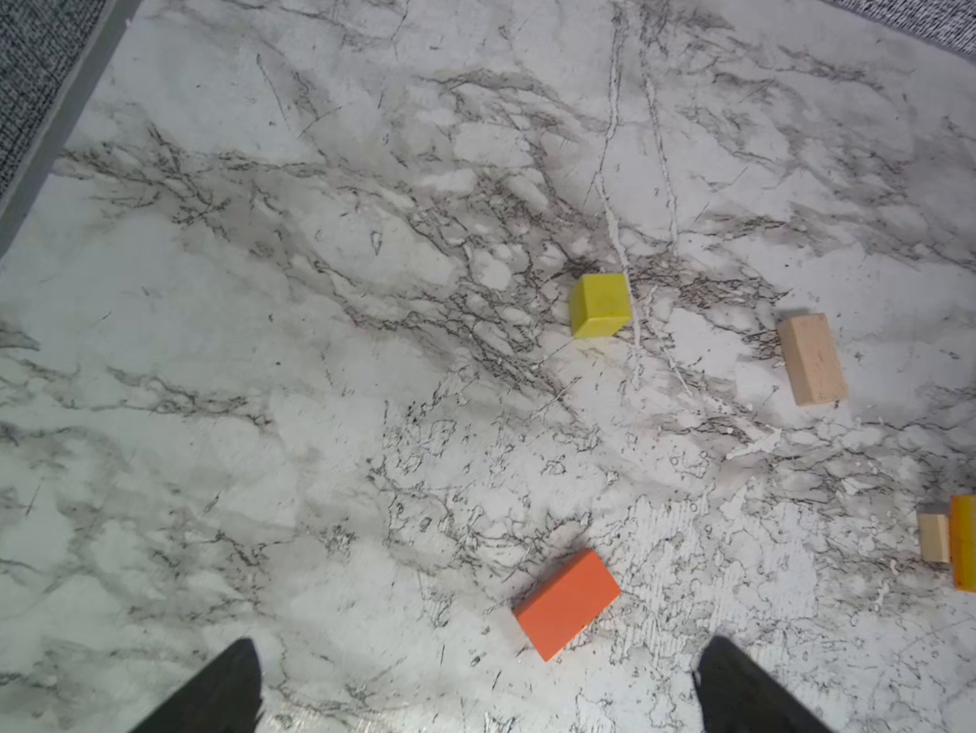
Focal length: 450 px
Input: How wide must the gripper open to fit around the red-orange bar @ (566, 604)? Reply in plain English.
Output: The physical width of the red-orange bar @ (566, 604) comes out to 3.3 cm.
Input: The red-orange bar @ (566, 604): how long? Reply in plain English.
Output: From one end to the other, the red-orange bar @ (566, 604) is roughly 5.9 cm.
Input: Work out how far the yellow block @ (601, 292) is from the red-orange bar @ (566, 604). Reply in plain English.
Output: The direct distance between the yellow block @ (601, 292) and the red-orange bar @ (566, 604) works out to 18.0 cm.
